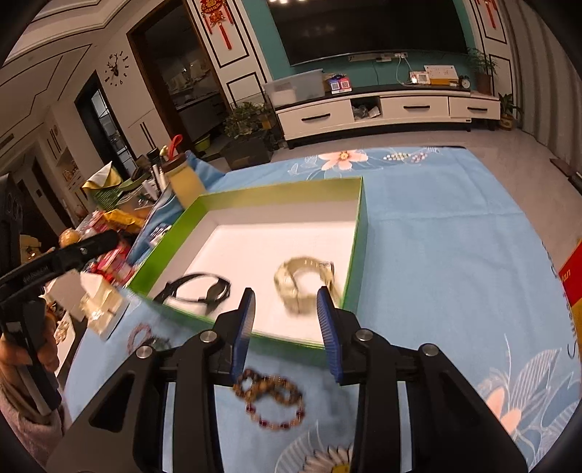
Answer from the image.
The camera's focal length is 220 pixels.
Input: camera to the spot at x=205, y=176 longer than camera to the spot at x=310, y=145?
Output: No
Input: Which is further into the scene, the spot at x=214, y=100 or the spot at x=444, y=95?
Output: spot at x=214, y=100
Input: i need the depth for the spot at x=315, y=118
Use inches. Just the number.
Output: 63.3
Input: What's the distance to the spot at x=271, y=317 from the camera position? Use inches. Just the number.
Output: 9.3
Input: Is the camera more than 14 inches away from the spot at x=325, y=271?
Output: No
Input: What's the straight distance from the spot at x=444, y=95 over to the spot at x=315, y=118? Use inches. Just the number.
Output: 44.1
